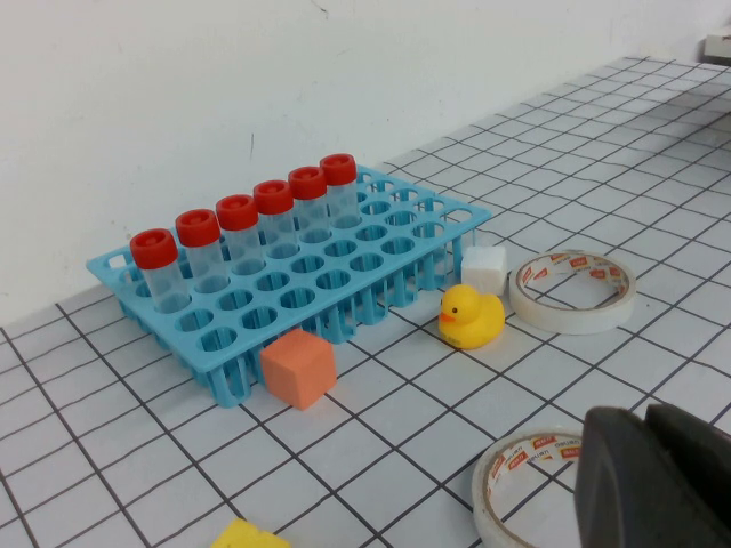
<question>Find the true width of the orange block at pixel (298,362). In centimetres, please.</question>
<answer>about 5.2 cm</answer>
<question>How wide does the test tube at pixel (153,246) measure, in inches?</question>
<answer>about 0.9 in</answer>
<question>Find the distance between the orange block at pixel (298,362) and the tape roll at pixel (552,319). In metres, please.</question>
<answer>about 0.185 m</answer>
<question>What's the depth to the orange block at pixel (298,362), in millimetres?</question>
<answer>about 440 mm</answer>
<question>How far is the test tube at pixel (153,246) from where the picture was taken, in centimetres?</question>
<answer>about 45.0 cm</answer>
